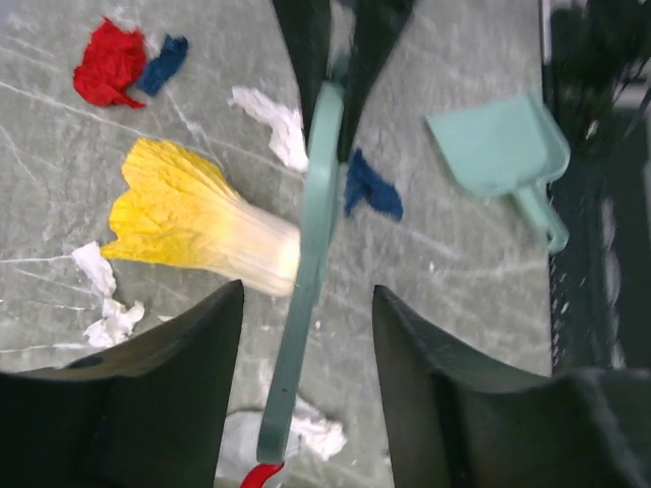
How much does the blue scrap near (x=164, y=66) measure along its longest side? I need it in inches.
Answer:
~3.3 inches
